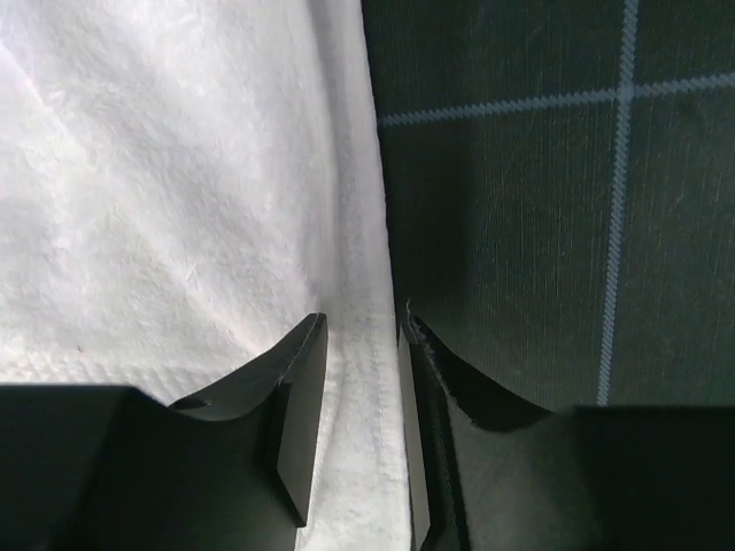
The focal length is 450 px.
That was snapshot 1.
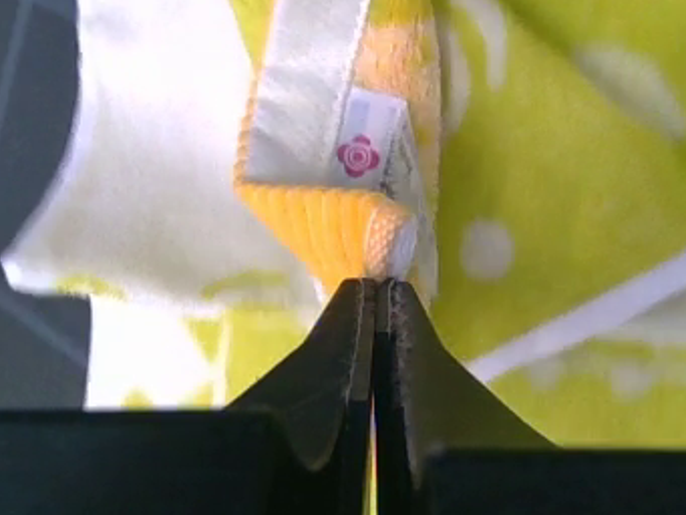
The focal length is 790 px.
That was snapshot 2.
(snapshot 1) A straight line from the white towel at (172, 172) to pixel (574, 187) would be 13 cm long.
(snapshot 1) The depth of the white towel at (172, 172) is 15 cm.
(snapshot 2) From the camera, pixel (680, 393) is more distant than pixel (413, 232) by 3 cm.
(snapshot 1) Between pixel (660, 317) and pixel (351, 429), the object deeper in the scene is pixel (351, 429).
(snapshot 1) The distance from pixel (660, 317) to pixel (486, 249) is 6 cm.
